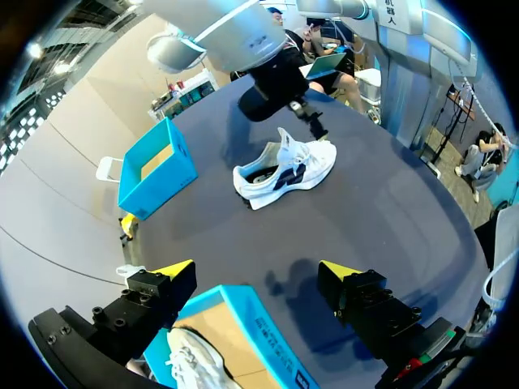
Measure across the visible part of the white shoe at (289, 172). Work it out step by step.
Physical size ~ 14.8 cm
Edge pixels: (265, 147), (304, 189)
Size in pixels = sqrt((304 - 265)**2 + (189 - 147)**2) = 57 px
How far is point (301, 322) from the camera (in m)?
0.295
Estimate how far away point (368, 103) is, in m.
1.283
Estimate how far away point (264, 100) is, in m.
0.222
